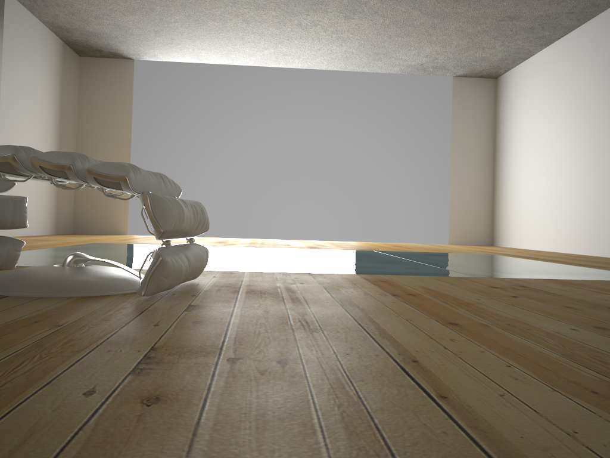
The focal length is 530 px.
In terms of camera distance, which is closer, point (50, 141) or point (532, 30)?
point (532, 30)

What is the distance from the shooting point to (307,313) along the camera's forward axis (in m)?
1.35

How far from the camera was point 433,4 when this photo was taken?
207 inches

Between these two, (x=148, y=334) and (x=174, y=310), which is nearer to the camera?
(x=148, y=334)

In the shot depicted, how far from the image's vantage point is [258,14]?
565cm

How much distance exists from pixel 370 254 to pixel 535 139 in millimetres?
3555

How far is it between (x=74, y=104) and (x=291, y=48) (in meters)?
3.06

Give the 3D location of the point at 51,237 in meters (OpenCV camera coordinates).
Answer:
(-2.78, 0.26, 5.80)

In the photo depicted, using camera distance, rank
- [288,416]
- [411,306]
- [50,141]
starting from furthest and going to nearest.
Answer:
[50,141], [411,306], [288,416]

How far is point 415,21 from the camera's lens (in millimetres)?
5705

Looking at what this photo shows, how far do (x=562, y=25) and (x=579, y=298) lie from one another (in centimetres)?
486

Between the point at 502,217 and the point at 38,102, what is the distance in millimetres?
6125

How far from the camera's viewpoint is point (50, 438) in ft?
1.77

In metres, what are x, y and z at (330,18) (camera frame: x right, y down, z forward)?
(0.28, -2.09, 5.68)

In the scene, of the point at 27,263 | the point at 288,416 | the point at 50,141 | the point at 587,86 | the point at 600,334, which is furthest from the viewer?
the point at 50,141

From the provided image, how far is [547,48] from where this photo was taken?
20.8 feet

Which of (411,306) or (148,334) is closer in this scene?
(148,334)

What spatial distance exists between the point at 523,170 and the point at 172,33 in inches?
186

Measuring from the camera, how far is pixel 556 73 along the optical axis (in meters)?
6.14

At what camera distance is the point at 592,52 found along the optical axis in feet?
17.9

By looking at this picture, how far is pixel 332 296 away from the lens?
1690mm

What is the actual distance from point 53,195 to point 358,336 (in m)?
6.39

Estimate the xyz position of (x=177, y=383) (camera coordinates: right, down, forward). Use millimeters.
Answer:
(-178, 236, 735)
